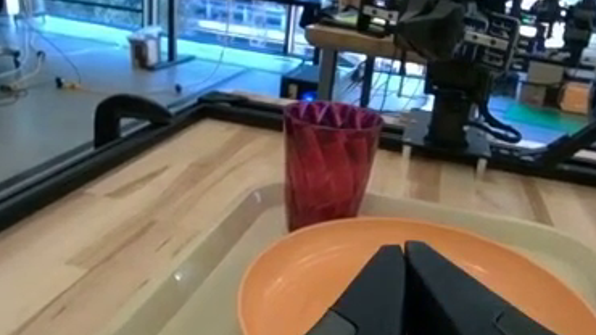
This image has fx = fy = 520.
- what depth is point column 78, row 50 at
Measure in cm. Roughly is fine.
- Roughly 468 centimetres.
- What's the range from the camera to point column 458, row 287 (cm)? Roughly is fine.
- Roughly 8 centimetres.
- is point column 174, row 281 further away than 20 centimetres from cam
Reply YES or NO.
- YES.
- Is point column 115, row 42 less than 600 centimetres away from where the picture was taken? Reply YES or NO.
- YES.
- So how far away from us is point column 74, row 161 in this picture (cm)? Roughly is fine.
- Roughly 58 centimetres.
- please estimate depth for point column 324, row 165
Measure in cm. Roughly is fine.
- Roughly 44 centimetres.
